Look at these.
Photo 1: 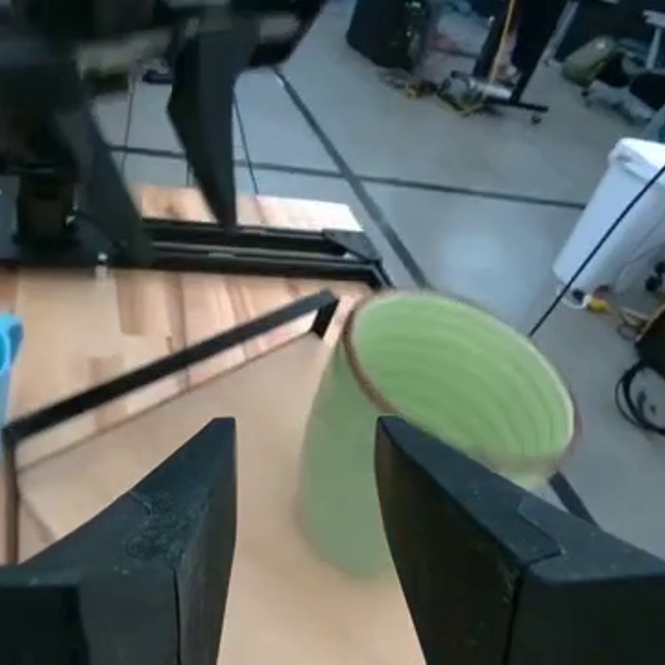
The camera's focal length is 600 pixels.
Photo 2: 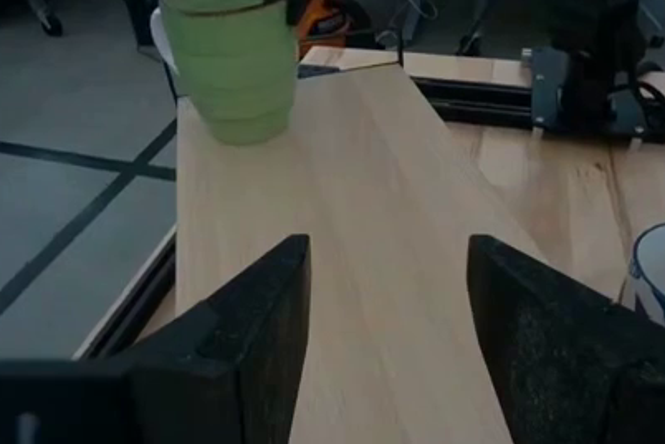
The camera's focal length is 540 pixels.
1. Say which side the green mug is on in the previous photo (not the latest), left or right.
right
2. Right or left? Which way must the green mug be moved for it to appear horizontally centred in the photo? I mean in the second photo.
right
